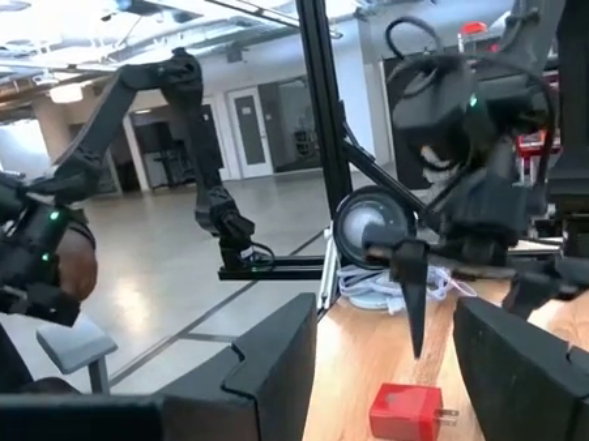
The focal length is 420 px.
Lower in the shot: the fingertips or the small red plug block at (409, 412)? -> the small red plug block at (409, 412)
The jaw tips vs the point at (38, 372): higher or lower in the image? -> higher
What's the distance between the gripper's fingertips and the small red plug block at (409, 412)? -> roughly 0.283 metres
